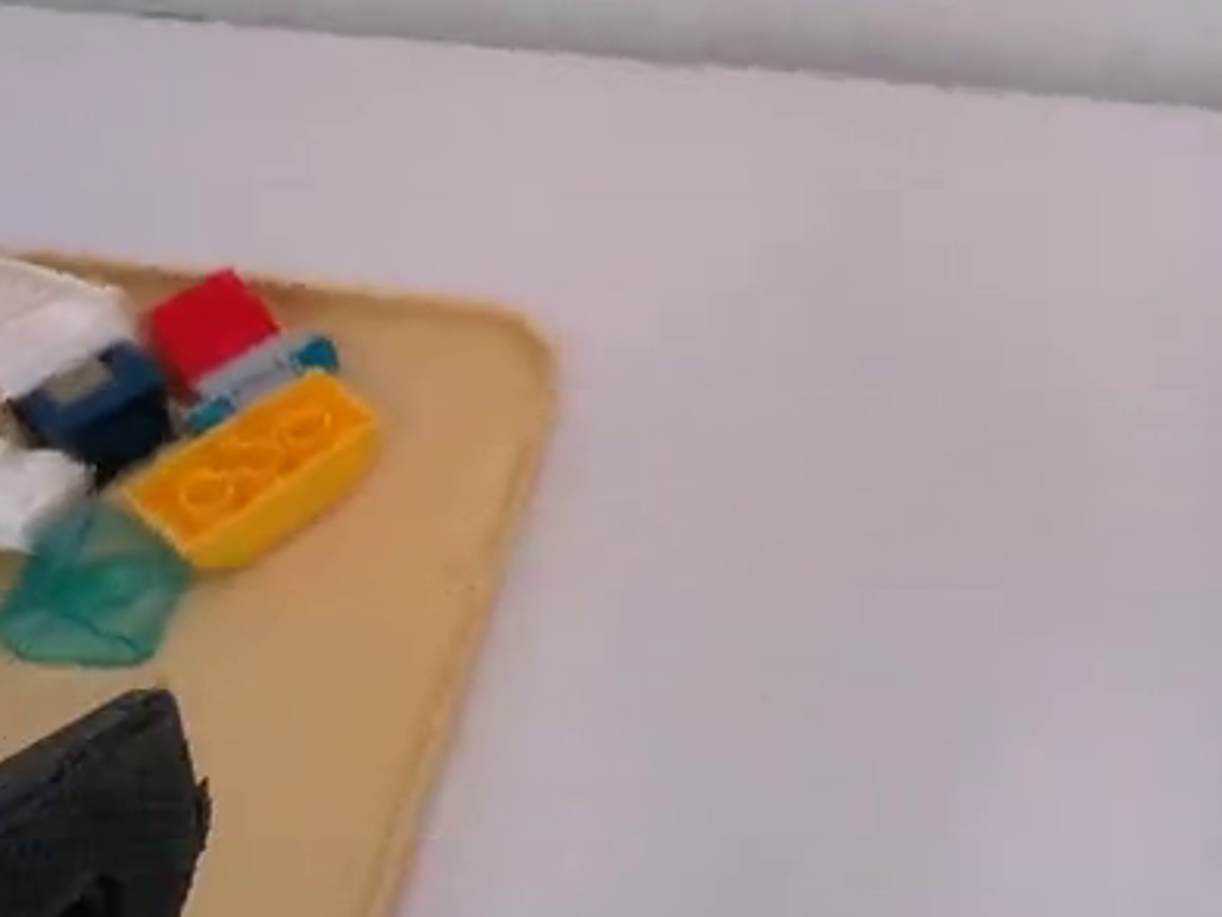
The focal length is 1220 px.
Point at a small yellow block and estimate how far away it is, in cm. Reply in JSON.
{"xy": [244, 485], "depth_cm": 34.4}
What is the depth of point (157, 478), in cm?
33.8
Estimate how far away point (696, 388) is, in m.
0.408
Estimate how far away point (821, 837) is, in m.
0.299
